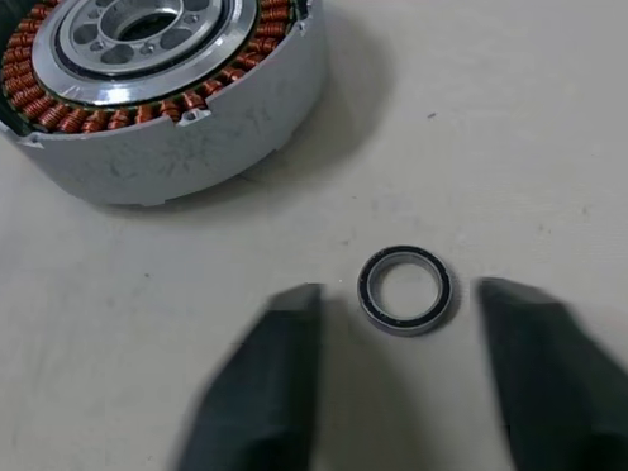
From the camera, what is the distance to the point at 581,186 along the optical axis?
0.115 metres

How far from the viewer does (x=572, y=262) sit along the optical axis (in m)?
0.106

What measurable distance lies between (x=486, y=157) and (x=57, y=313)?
0.112m

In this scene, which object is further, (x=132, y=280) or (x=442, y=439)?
(x=132, y=280)

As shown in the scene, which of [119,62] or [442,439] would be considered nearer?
[442,439]

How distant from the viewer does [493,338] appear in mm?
81

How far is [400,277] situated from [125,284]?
2.60 inches

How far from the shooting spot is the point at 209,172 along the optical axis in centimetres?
12.4

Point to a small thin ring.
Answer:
[404,289]

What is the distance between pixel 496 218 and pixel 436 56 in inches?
2.25

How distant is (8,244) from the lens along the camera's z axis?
0.136 m

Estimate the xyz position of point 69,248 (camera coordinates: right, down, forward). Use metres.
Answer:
(-0.063, 0.003, 0.132)

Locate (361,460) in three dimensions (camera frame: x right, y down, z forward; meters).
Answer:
(0.009, 0.041, 0.090)

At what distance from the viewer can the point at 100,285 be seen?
12.4 centimetres

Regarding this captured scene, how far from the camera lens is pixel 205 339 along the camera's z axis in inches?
4.40

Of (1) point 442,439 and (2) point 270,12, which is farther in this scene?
(2) point 270,12

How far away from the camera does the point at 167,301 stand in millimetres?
118

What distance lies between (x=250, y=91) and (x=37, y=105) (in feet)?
0.178
